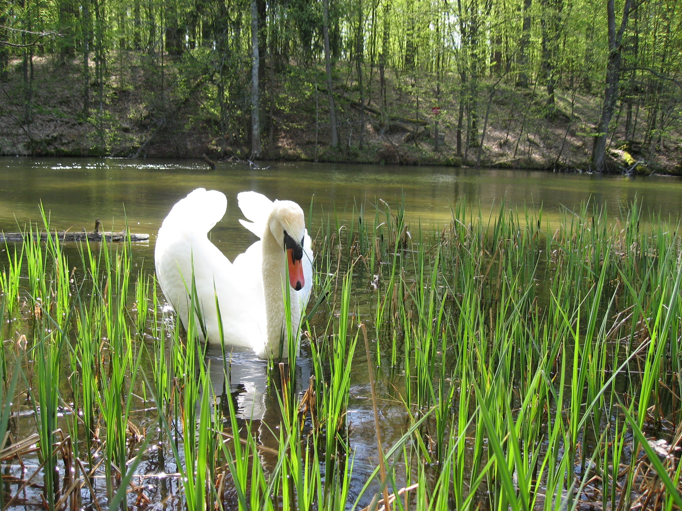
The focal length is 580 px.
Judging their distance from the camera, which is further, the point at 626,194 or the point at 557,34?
the point at 557,34

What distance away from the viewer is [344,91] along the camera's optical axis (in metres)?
32.4

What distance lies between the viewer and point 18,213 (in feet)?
28.4

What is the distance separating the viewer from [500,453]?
130cm

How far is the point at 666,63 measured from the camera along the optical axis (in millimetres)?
26578

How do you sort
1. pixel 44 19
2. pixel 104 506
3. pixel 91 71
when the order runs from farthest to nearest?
pixel 91 71, pixel 44 19, pixel 104 506

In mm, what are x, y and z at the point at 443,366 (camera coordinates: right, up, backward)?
(394, -426, -2221)

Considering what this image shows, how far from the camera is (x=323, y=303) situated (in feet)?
15.7

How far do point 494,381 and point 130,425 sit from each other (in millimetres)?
1561

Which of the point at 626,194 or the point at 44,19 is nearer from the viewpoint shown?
the point at 626,194

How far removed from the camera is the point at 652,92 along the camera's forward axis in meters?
28.8

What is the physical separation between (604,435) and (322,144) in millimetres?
28337

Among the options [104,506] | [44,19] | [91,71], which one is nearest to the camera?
[104,506]

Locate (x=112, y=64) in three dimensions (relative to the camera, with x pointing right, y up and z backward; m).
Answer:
(-12.09, 10.14, -30.66)

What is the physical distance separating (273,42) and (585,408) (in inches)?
1163

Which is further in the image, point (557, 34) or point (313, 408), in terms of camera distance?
point (557, 34)

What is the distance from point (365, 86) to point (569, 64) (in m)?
12.4

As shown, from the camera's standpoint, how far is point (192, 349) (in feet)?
7.34

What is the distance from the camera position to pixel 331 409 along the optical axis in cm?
217

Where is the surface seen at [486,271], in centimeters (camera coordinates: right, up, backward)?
(115, -12, -457)

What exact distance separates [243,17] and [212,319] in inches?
1121

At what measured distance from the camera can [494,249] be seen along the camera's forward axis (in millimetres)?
4996

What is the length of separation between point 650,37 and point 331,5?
15.3 meters
